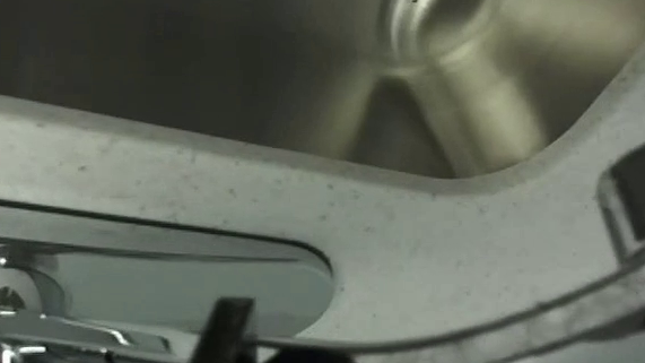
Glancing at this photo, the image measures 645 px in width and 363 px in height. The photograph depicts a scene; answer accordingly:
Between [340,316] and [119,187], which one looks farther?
[340,316]

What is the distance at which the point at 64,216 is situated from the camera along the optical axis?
0.28m

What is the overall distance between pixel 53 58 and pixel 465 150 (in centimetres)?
16.7

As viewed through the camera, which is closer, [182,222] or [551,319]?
[551,319]

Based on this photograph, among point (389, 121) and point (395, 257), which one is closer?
point (395, 257)

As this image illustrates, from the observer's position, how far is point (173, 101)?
314 millimetres

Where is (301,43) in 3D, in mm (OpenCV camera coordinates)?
(-11, -68, 412)

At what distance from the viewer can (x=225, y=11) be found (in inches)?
15.67

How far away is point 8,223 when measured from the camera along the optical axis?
269 millimetres

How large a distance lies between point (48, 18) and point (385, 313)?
189 mm

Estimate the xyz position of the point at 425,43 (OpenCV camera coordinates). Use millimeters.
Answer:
(51, -68, 414)

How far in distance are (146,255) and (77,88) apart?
2.42 inches

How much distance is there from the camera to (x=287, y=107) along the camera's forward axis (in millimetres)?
360

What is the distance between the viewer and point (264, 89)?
0.37 metres

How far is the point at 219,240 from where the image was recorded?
11.93 inches

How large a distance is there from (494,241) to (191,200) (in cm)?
13.2

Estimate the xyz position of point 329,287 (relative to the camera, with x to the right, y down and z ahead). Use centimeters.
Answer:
(0.3, 4.3, 33.2)

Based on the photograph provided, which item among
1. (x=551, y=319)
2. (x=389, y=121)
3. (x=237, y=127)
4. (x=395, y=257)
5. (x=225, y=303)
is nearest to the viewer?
(x=551, y=319)

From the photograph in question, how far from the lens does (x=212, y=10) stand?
39.5cm

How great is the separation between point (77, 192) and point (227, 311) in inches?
5.85

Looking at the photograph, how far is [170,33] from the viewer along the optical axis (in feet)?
1.24

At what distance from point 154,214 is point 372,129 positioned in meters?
0.11

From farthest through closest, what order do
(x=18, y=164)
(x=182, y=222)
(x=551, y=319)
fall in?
(x=182, y=222)
(x=18, y=164)
(x=551, y=319)
